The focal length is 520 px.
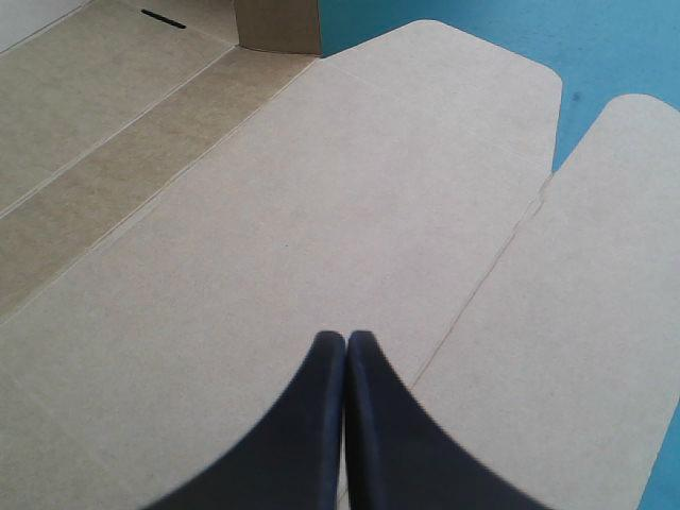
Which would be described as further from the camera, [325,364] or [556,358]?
[556,358]

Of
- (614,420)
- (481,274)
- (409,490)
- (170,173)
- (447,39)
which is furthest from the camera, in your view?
(447,39)

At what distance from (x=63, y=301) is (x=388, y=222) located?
0.190 metres

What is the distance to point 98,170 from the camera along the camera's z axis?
359 mm

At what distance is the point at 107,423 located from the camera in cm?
25.2

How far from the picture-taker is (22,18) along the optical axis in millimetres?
486

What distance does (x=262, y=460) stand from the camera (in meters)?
0.070

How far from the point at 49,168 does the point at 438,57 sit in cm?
29.5

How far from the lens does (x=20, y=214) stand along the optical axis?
1.113 ft

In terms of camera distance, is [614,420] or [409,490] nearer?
[409,490]

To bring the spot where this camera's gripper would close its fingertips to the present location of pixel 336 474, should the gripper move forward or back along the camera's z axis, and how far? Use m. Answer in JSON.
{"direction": "back", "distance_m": 0.054}

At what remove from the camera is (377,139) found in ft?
1.179

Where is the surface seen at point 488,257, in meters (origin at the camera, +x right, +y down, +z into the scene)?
(0.083, 0.015, 0.294)

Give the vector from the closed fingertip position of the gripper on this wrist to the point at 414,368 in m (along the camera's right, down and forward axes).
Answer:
(0.036, 0.035, 0.135)

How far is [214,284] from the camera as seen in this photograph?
0.969ft

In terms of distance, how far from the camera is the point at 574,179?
32.4cm

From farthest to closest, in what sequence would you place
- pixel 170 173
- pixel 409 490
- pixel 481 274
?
pixel 170 173 > pixel 481 274 > pixel 409 490

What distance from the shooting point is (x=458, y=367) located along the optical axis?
10.07 inches

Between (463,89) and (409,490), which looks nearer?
(409,490)

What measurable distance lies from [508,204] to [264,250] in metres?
0.148

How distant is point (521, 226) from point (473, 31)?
0.203m

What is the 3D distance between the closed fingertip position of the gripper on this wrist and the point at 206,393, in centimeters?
15.7

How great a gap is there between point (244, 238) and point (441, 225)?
4.61 inches

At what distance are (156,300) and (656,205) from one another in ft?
0.950

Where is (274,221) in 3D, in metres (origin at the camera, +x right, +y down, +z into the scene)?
(-0.039, -0.006, 0.320)

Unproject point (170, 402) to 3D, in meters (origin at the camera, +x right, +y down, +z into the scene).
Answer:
(-0.081, 0.083, 0.255)

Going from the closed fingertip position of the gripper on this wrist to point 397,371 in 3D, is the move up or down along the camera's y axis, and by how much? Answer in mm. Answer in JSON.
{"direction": "down", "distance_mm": 37}
